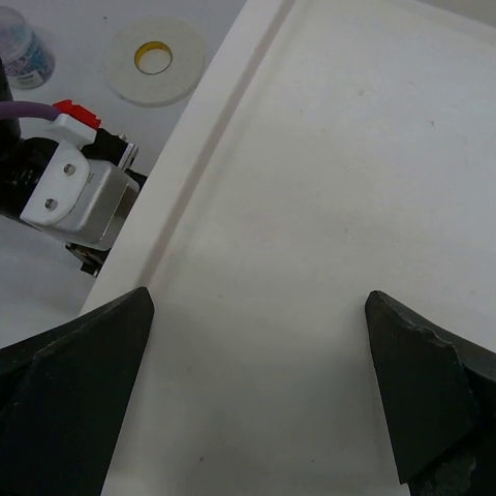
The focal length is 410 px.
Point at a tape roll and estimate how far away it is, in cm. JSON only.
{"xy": [161, 87], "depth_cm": 43.6}
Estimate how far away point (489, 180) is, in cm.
17.0
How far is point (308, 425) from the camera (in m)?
0.146
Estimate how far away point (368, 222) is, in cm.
16.6
